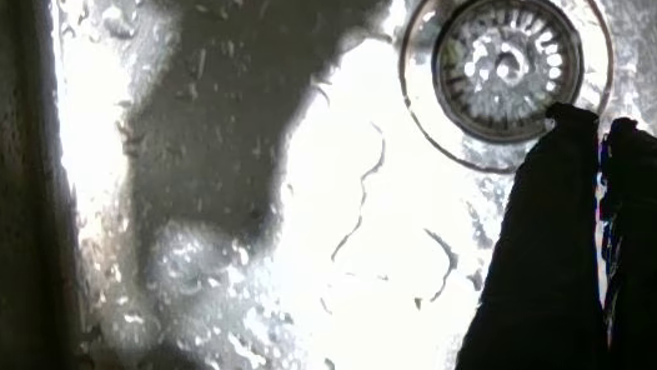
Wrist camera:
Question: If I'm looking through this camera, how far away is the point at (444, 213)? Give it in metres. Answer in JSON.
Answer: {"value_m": 0.449}

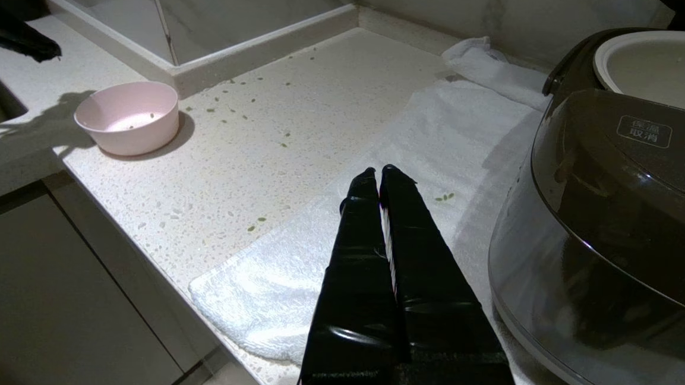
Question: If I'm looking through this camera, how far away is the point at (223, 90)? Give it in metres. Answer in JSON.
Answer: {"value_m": 0.612}

